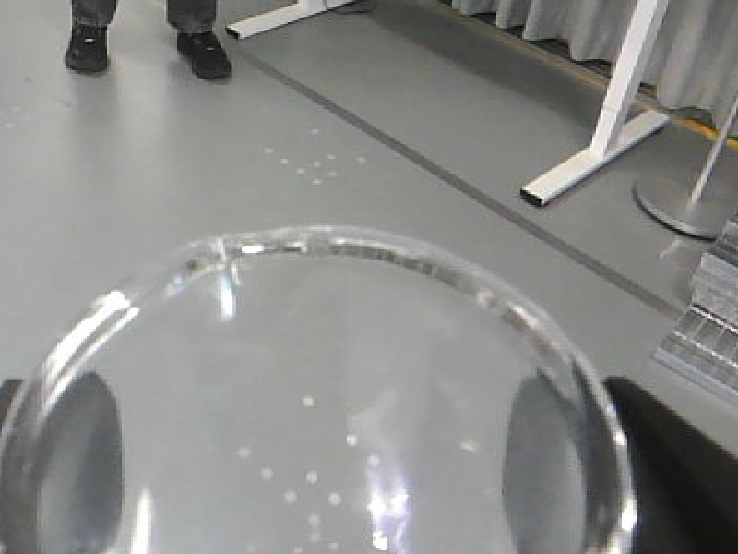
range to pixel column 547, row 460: 0.11m
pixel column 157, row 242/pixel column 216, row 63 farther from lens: pixel column 216, row 63
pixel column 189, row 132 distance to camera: 2.20m
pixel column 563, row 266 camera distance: 2.02m
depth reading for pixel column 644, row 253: 2.11m
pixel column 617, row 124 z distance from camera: 2.31m
